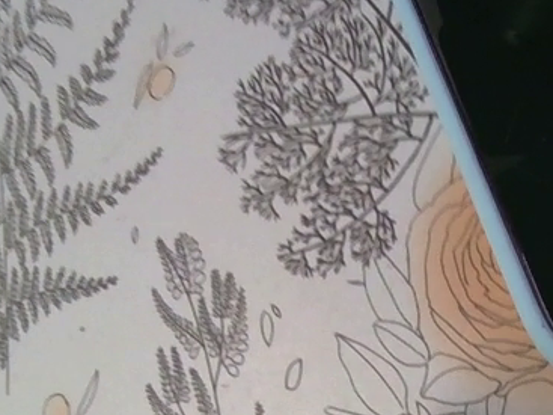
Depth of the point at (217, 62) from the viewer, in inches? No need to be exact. 6 in
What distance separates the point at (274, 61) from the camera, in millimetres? 132 mm
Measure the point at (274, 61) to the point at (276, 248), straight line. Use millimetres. 38 mm
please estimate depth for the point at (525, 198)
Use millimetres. 83 mm
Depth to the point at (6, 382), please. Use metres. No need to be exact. 0.15 m
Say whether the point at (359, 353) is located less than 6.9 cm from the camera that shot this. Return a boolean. False
